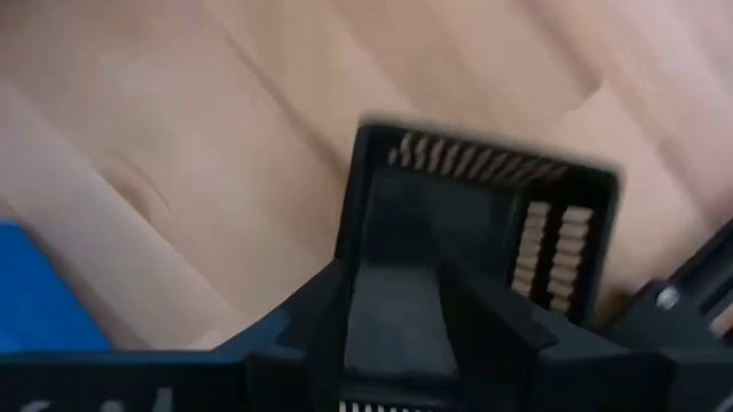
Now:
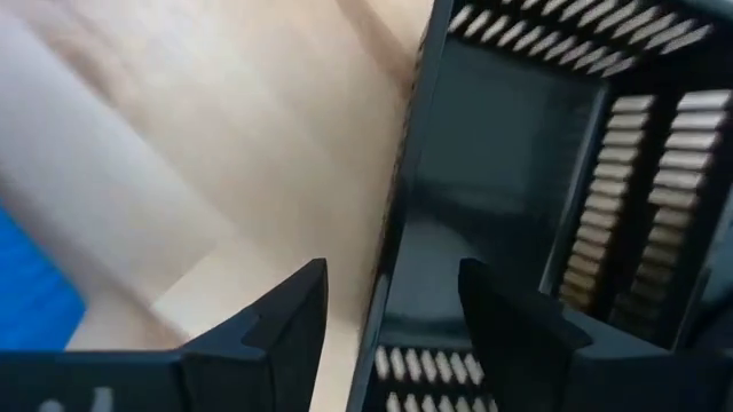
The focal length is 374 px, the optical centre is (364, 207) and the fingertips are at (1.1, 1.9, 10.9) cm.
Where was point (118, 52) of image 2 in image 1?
[154, 184]
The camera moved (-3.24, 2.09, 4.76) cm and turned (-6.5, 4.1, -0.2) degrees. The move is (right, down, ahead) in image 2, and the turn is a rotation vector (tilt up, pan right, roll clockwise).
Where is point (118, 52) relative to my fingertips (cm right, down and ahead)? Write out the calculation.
Same point in image 1: (154, 184)
Lens distortion: small
Corrected for the turn = (154, 184) rotated by (6.5, -4.1, 0.2) degrees = (114, 138)
Disparity in y = 138 - 52 = 86 px
Pixels from centre = 138 - 207 = -69 px
Depth = (focal length * move down - pixels from centre * move ahead) / disparity = (374 * 2.09 - (-69) * 4.76) / 86 = (781.66 - (-328.44)) / 86 = 1110.1 / 86 = 12.9 cm
Right of the camera = (x - centre x) * depth / focal length = (118 - 364) * 12.9 / 374 = -8.5 cm
Down from the camera = (y - centre y) * depth / focal length = (52 - 207) * 12.9 / 374 = -5.3 cm
Offset = (right, down, depth) - fingertips = (-8.5, -5.3, 12.9) - (1.1, 1.9, 10.9) = (-9.6, -7.2, 2.0) cm
Would closing now pinch that exact spot? no
